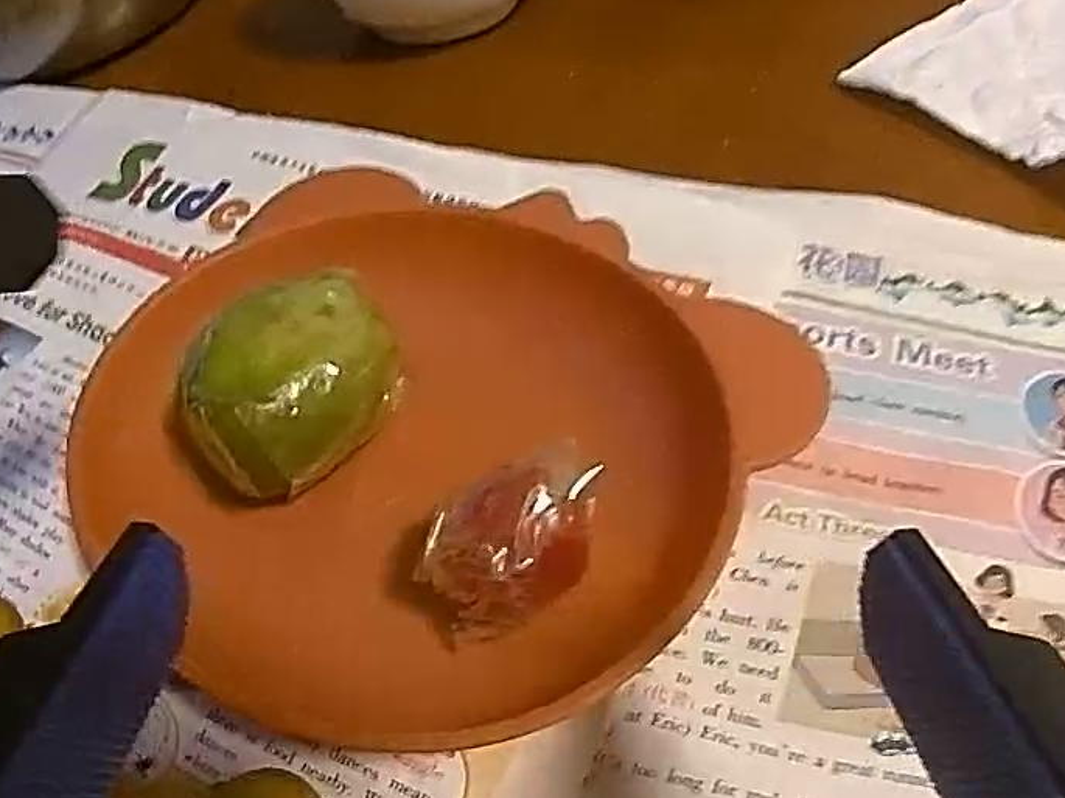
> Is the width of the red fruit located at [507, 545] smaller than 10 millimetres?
No.
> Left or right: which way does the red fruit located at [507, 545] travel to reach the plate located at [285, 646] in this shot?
Left.
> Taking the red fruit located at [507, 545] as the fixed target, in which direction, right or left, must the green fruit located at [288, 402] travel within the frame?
Right.
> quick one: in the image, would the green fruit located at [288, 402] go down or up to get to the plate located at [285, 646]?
Down.
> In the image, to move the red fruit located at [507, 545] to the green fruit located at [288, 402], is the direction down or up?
Up.
